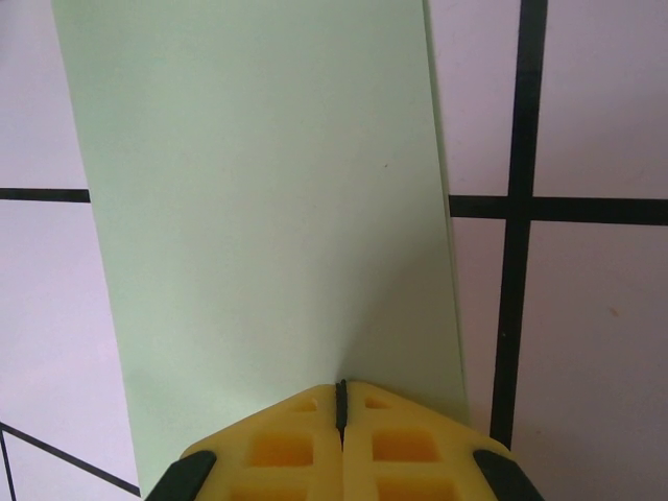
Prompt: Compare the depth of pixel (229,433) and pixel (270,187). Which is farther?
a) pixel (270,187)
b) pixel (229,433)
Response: a) pixel (270,187)

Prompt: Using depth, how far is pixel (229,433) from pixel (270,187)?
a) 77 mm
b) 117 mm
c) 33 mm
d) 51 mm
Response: d) 51 mm

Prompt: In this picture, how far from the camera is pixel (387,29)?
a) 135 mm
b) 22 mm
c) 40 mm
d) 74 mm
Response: d) 74 mm

